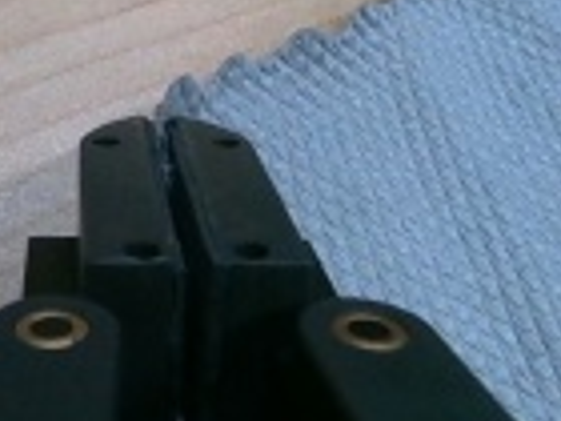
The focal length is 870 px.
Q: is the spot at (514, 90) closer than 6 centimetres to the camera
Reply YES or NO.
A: NO
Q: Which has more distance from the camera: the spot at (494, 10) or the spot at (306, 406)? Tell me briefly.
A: It would be the spot at (494, 10).
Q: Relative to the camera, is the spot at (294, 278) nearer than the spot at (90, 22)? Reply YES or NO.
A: YES
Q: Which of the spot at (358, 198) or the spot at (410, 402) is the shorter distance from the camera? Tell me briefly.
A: Closer: the spot at (410, 402)
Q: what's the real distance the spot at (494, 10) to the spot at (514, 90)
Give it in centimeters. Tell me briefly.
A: About 1.7 centimetres apart.
